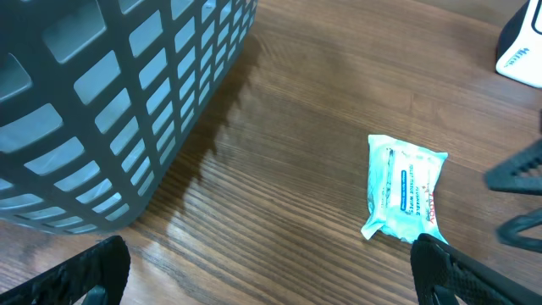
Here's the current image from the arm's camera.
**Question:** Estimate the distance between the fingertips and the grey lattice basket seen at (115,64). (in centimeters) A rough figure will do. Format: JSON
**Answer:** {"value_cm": 11}

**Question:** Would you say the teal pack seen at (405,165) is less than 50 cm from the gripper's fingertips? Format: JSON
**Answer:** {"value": true}

